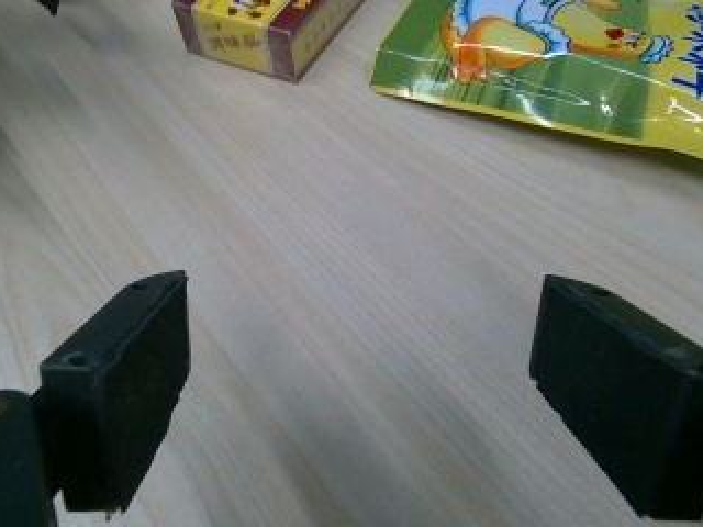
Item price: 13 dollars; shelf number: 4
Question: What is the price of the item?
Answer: 13 dollars

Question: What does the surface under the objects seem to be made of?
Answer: Wood or wood-look laminate

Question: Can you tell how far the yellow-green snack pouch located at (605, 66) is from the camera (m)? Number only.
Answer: 0.175

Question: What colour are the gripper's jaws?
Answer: The gripper's jaws are black.

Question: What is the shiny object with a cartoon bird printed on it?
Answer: It is a plastic packet, like a snack pouch.

